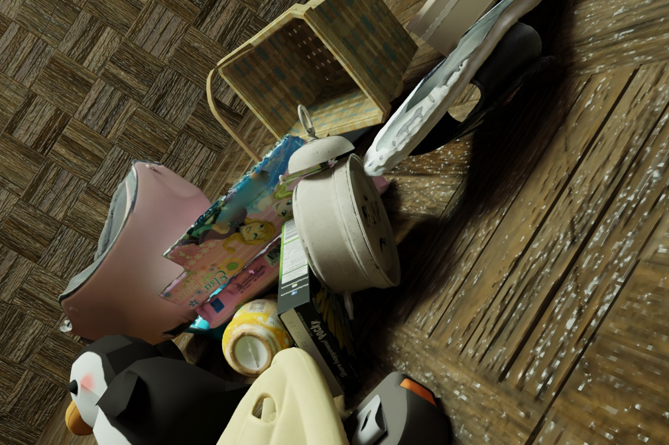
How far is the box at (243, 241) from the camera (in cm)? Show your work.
Endpoints: (304, 140), (170, 303)
Physical span ≈ 20.5 cm
Span in pixels = √((304 − 170)² + (303 − 140)²) = 211 px
Focal length ≈ 610 px
Depth = focal length × physical span ÷ span in pixels = 610 × 20.5 ÷ 211 = 59.3 cm
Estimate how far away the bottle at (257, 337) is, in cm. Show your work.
Endpoints: (223, 354), (277, 304)
Physical span ≈ 7.2 cm
Span in pixels = √((277 − 223)² + (354 − 304)²) = 74 px
Depth = focal length × physical span ÷ span in pixels = 610 × 7.2 ÷ 74 = 59.4 cm
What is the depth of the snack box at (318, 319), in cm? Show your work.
Endpoints: (289, 220), (349, 396)
Physical span ≈ 14.7 cm
Span in pixels = √((349 − 289)² + (396 − 220)²) = 186 px
Depth = focal length × physical span ÷ span in pixels = 610 × 14.7 ÷ 186 = 48.2 cm
